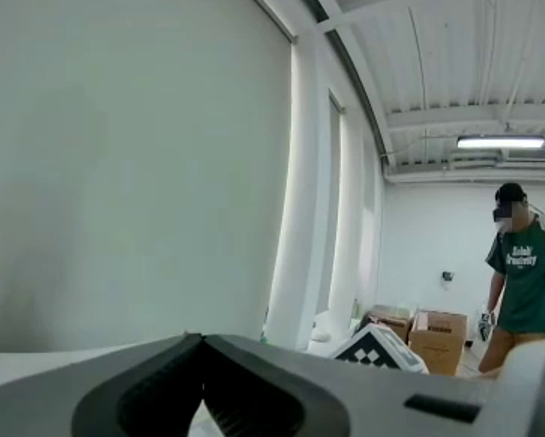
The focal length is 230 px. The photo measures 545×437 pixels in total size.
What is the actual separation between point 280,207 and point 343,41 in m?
1.442

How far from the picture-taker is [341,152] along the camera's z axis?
2.227 meters

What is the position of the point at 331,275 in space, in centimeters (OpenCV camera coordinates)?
(53.1, 49.9, 204.4)

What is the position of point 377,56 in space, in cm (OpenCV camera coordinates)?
(104.1, -145.4, 187.4)

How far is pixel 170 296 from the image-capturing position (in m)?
0.664

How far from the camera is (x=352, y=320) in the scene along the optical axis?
94.01 inches

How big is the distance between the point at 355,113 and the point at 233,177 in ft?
6.250

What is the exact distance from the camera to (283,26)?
4.243 ft

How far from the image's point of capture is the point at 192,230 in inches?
29.13

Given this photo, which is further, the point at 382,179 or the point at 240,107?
the point at 382,179

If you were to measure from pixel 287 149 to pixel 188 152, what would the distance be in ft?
2.367

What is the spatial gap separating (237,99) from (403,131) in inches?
99.31

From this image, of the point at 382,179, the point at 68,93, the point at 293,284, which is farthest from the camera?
the point at 382,179

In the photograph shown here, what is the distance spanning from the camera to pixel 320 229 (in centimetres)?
127.3

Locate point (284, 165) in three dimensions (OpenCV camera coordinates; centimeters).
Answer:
(7.2, -29.2, 128.3)

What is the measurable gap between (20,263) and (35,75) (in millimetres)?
455

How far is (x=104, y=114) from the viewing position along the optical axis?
1.494 feet

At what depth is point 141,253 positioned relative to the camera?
22.55 inches

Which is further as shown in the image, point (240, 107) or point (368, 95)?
point (368, 95)

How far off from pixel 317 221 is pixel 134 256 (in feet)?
3.042

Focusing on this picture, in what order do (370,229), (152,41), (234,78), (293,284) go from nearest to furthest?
(152,41)
(234,78)
(293,284)
(370,229)

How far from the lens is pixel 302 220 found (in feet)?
4.040

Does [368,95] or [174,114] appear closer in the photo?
[174,114]
